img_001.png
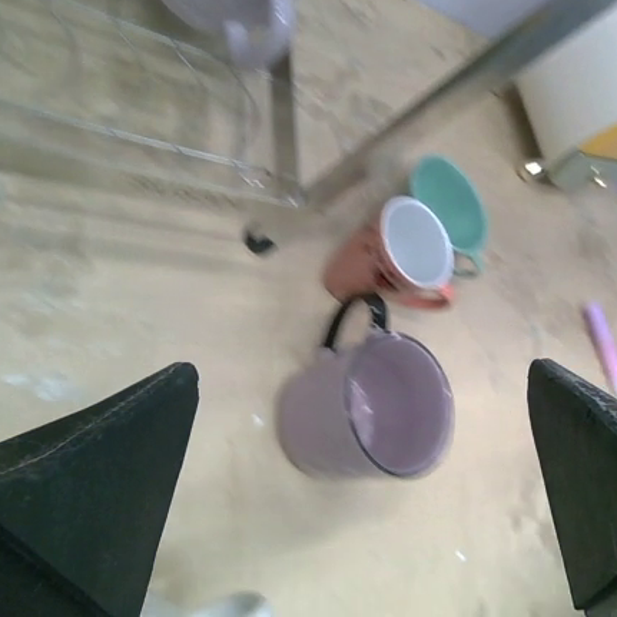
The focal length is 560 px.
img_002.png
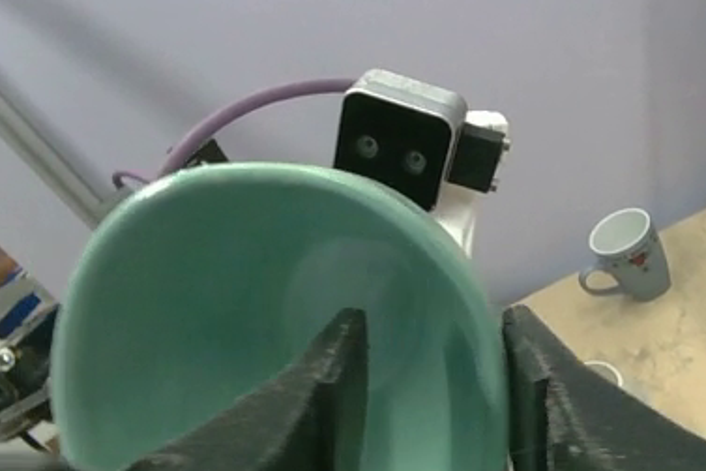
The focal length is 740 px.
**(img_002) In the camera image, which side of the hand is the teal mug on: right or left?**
Left.

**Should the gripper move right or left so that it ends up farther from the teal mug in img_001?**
Left.

